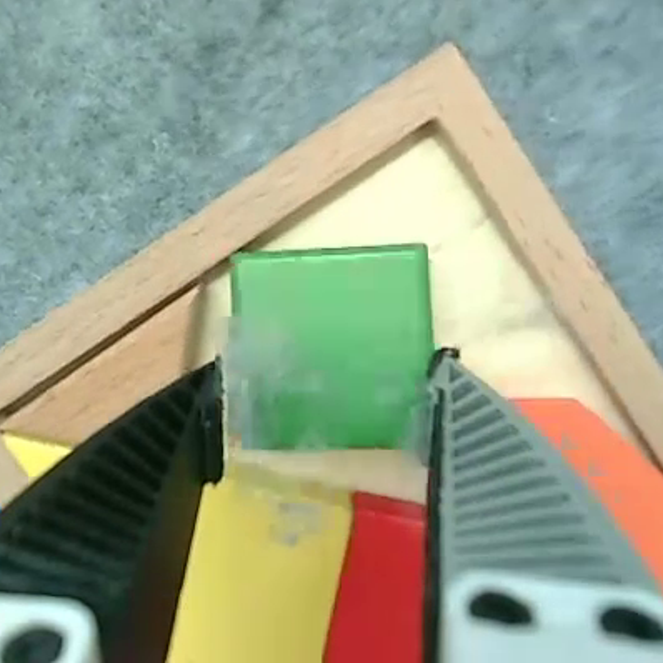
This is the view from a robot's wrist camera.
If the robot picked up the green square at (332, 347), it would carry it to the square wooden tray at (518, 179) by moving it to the right in the frame.
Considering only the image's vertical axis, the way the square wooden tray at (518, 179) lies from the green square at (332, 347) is up.
